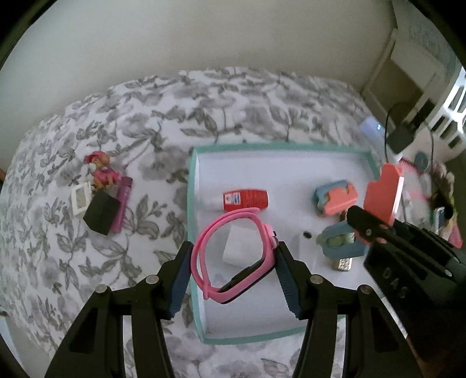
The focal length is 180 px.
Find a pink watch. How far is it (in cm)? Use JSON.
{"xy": [224, 294], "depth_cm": 10.1}
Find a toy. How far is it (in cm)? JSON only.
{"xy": [104, 175], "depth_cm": 21.2}
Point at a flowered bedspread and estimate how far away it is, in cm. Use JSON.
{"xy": [149, 122], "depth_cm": 26.0}
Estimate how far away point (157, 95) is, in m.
0.305
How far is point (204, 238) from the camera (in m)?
0.113
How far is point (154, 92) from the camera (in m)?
0.311
